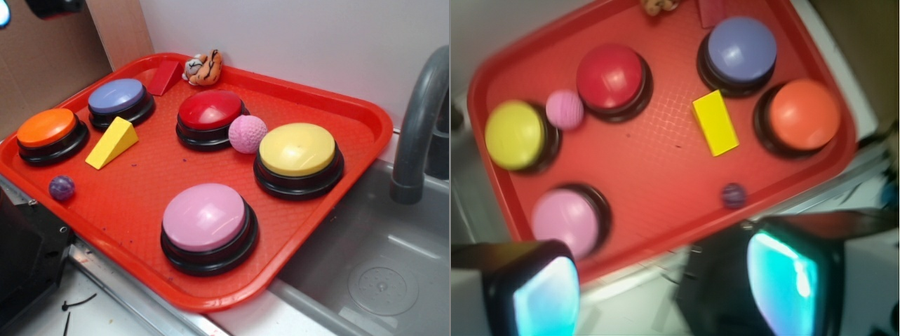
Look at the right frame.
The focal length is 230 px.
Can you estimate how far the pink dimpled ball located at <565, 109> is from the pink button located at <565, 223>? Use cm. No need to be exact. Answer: I get 12 cm.
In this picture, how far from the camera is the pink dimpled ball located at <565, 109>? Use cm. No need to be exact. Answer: It's about 24 cm away.
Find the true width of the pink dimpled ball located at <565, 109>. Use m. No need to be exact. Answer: roughly 0.04 m
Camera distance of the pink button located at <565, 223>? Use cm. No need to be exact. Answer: Roughly 23 cm.
